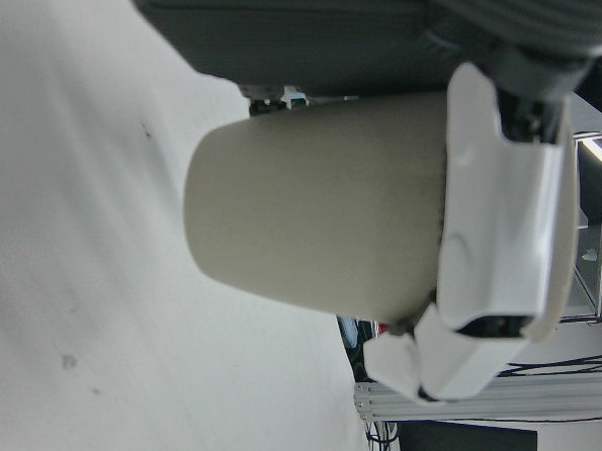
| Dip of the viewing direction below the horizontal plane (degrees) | 16° |
